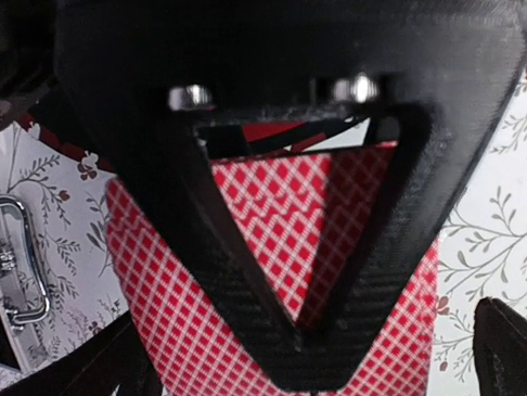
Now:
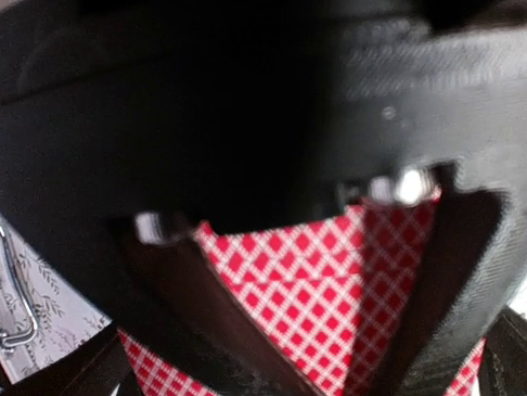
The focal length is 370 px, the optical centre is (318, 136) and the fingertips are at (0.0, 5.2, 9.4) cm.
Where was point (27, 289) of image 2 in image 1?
[43, 268]
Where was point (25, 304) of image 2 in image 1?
[39, 283]
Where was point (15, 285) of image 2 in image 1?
[32, 264]
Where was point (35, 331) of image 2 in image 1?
[46, 311]
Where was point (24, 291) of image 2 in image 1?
[40, 270]
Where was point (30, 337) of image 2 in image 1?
[40, 317]
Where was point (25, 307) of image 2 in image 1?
[39, 286]
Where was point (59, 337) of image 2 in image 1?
[70, 318]
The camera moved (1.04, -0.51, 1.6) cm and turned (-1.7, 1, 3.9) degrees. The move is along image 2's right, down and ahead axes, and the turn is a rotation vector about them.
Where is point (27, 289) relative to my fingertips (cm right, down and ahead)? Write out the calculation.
Same point in image 1: (43, 268)
Lens distortion: too large to triangulate
Depth by eye ≈ 20.7 cm
Right of the camera ≈ -22.5 cm
Down from the camera ≈ 11.7 cm
Offset = (right, down, depth) - fingertips = (-22.5, 11.7, 20.7) - (0.0, 5.2, 9.4) = (-22.5, 6.5, 11.3) cm
Is that point where the fingertips would close? no
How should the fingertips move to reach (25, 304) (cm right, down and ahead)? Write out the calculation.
Same point in image 1: (39, 283)
Lens distortion: too large to triangulate
Depth by eye ≈ 20.2 cm
Right of the camera ≈ -22.6 cm
Down from the camera ≈ 12.9 cm
Offset = (right, down, depth) - fingertips = (-22.6, 12.9, 20.2) - (0.0, 5.2, 9.4) = (-22.6, 7.7, 10.8) cm
Is that point where the fingertips would close? no
